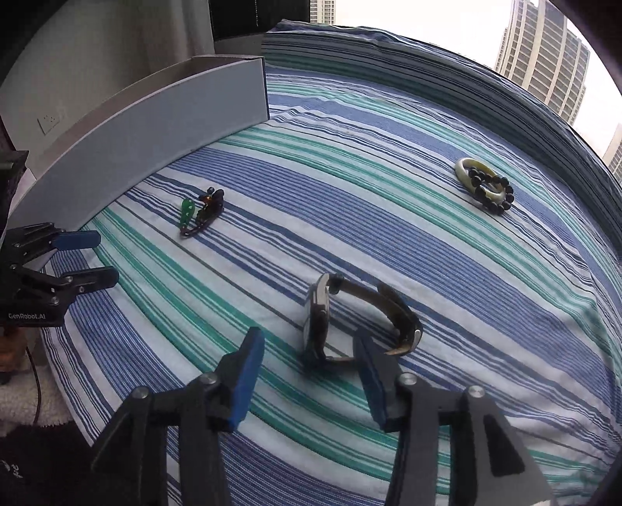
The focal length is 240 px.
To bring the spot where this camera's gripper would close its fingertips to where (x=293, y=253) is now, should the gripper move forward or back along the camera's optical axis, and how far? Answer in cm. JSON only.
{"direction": "forward", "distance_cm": 4.9}

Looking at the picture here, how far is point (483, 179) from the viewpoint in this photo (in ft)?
0.749

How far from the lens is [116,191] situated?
0.219 meters

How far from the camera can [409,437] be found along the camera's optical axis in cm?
5.0

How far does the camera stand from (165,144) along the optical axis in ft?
0.740

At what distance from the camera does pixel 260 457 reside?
0.107 meters

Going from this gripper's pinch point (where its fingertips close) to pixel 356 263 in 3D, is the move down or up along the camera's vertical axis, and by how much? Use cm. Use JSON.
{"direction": "up", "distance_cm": 4.0}

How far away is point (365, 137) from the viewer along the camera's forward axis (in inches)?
10.42

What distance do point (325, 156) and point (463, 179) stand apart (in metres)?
0.165

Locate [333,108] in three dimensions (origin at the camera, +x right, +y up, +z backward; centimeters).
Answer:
(4.3, 25.5, -31.7)

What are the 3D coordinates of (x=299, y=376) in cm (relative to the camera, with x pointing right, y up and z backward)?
(-0.5, -6.5, -13.4)

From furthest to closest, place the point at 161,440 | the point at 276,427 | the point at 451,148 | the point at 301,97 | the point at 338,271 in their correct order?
the point at 301,97 → the point at 451,148 → the point at 338,271 → the point at 276,427 → the point at 161,440

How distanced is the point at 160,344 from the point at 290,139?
25.9 centimetres

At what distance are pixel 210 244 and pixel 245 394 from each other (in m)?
0.136

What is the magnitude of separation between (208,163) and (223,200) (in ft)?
0.248

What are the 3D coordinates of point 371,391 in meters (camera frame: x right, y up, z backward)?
(0.025, -0.049, -0.083)

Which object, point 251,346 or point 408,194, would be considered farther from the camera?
point 408,194

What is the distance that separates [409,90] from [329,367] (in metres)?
0.571

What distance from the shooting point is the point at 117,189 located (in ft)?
0.715

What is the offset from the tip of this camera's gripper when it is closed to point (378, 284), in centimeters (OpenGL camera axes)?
(4.9, 2.5, -3.5)

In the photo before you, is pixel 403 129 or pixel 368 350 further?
pixel 403 129

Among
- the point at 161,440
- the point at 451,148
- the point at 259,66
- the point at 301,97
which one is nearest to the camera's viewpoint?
the point at 161,440

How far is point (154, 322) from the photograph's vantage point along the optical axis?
150 millimetres

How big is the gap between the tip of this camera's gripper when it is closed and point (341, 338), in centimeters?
2.8

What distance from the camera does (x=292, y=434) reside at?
11.6 centimetres

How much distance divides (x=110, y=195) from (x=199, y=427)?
0.304 metres

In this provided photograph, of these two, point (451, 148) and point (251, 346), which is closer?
point (251, 346)
